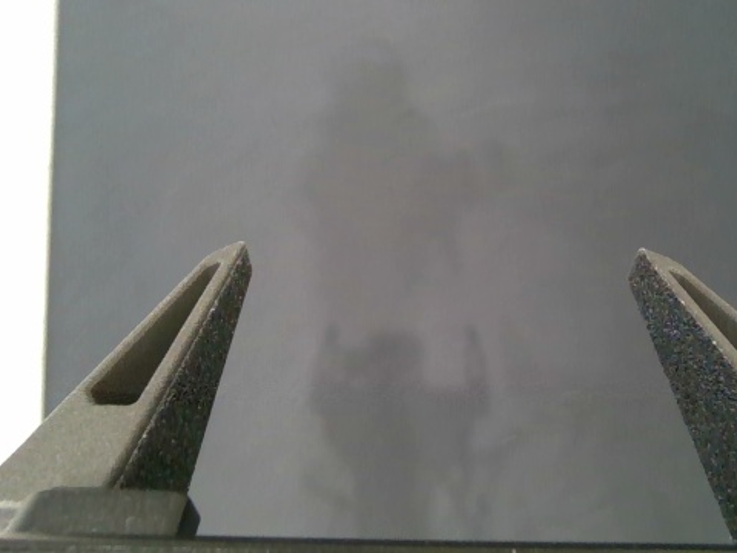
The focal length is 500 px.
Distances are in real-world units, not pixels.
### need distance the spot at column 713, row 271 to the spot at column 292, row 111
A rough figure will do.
35 centimeters

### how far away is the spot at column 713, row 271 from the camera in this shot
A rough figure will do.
37 centimeters

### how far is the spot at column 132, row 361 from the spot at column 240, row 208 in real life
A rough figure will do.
32 centimeters

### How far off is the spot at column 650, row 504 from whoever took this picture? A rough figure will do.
36 centimeters

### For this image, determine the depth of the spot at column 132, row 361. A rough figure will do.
9 centimeters

